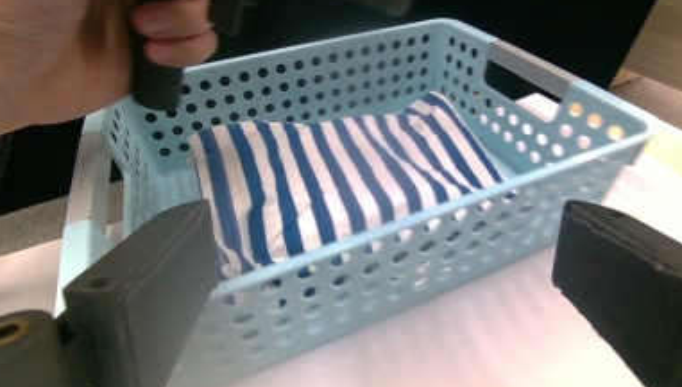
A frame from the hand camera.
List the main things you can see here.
Basket, striped cloth, hand, black object, gripper jaws
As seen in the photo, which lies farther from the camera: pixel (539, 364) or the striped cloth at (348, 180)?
striped cloth at (348, 180)
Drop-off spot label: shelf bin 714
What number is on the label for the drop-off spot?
The drop-off spot is labelled shelf bin 714.
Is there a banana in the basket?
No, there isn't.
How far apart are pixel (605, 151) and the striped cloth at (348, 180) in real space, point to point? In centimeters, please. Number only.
13.8
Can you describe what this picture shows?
A folded blue and white striped cloth lies in a light blue plastic basket with round holes, with dark gripper jaws in front and a hand holding something black at the top left.
